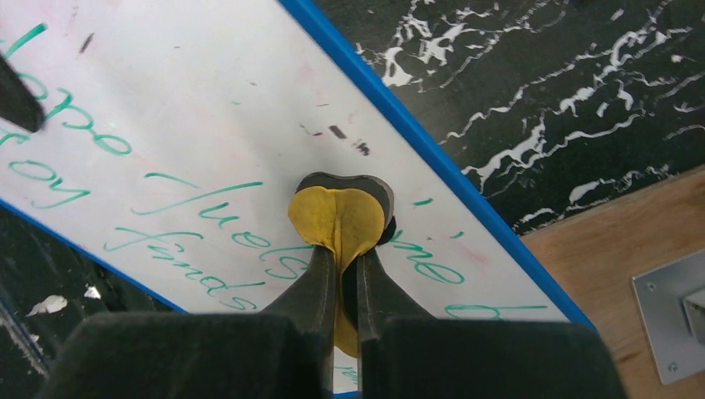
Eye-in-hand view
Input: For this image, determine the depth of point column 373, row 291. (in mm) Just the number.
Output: 92
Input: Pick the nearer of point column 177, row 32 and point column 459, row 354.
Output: point column 459, row 354
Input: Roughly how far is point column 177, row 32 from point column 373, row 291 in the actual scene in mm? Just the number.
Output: 97
